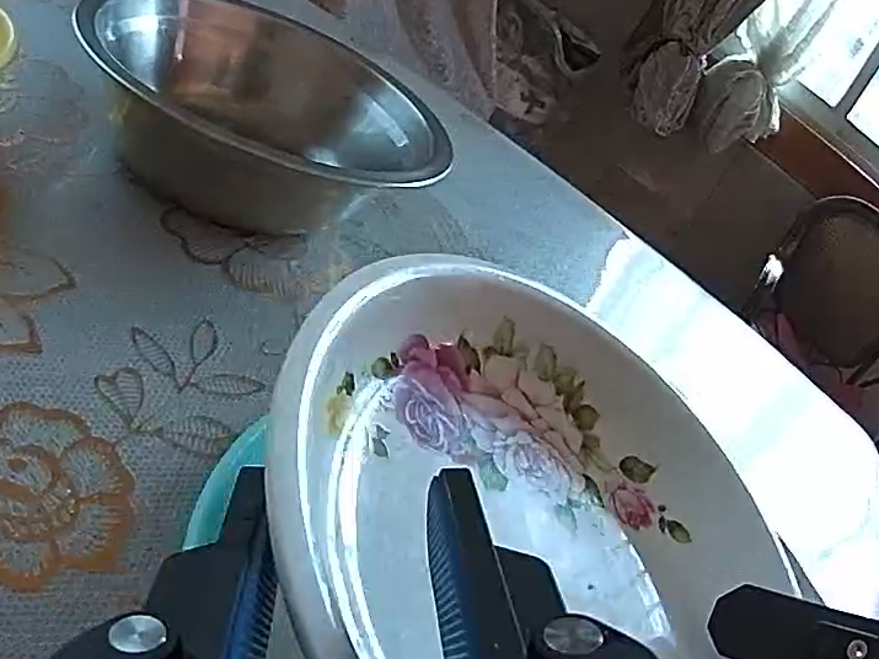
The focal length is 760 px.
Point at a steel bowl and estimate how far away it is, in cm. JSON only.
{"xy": [248, 144], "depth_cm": 25.4}
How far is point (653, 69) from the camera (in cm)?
188.3
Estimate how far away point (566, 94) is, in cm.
214.1
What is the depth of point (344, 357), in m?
0.145
